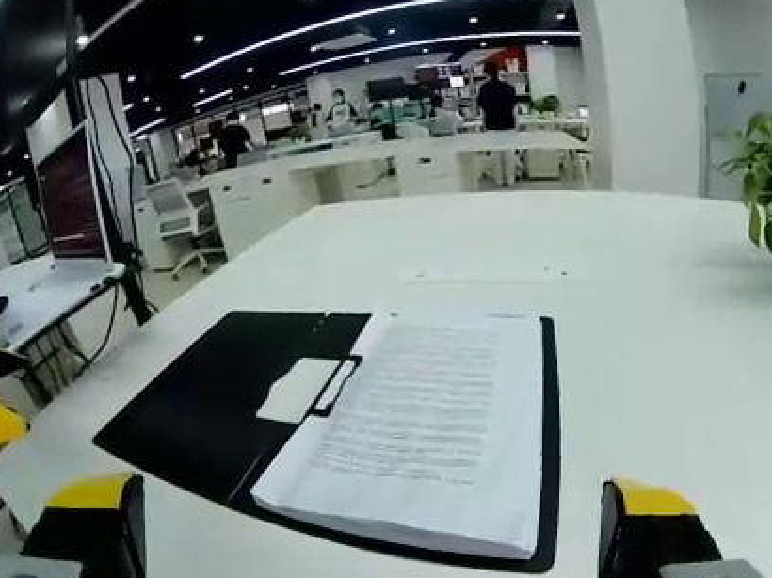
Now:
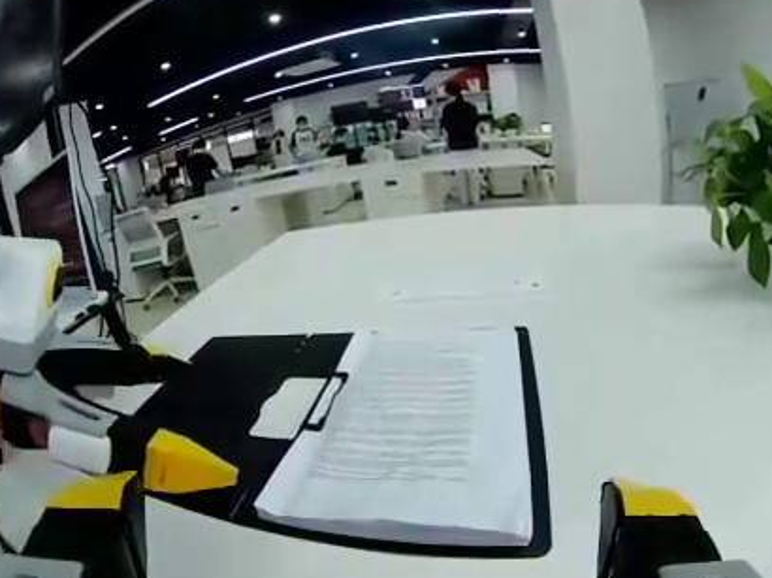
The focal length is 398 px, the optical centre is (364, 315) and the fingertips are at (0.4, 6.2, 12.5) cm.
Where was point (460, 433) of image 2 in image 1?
[471, 431]
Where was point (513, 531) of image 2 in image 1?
[515, 543]
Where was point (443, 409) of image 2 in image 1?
[456, 402]
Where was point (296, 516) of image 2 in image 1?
[294, 508]
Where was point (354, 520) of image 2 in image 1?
[353, 517]
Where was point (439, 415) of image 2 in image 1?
[451, 408]
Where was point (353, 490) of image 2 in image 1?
[354, 484]
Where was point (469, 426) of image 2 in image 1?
[482, 423]
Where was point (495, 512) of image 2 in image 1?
[500, 520]
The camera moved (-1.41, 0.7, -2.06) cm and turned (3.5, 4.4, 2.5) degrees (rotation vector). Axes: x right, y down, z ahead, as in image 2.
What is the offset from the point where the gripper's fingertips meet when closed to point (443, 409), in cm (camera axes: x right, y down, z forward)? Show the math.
Match in image 1: (456, 402)
Lens distortion: small
Corrected for the turn = (456, 402) rotated by (-3.5, -4.4, -2.5) degrees = (430, 423)
Shift in y = 423 − 409 = 14 px
Pixels from centre = 423 − 315 = 108 px
Depth = (focal length × move down − pixels from centre × move ahead) ÷ shift = (398 × 0.7 − 108 × (-2.06)) ÷ 14 = (278.6 − (-222.48)) ÷ 14 = 501.08 ÷ 14 = 35.8 cm
Right of the camera ≈ 7.3 cm
Down from the camera ≈ 8.7 cm
From the fingertips = (right, down, depth) − fingertips = (7.3, 8.7, 35.8) − (0.4, 6.2, 12.5) = (6.9, 2.5, 23.3) cm
If I closed now, would that point be between the fingertips? no
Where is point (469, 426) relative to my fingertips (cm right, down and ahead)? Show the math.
Match in image 1: (482, 423)
Lens distortion: small
Corrected for the turn = (482, 423) rotated by (-3.5, -4.4, -2.5) degrees = (456, 442)
Shift in y = 442 − 426 = 16 px
Pixels from centre = 442 − 315 = 127 px
Depth = (focal length × move down − pixels from centre × move ahead) ÷ shift = (398 × 0.7 − 127 × (-2.06)) ÷ 16 = (278.6 − (-261.62)) ÷ 16 = 540.22 ÷ 16 = 33.8 cm
Right of the camera ≈ 9.4 cm
Down from the camera ≈ 9.9 cm
From the fingertips = (right, down, depth) − fingertips = (9.4, 9.9, 33.8) − (0.4, 6.2, 12.5) = (9.0, 3.7, 21.3) cm
If I closed now, would that point be between the fingertips? no
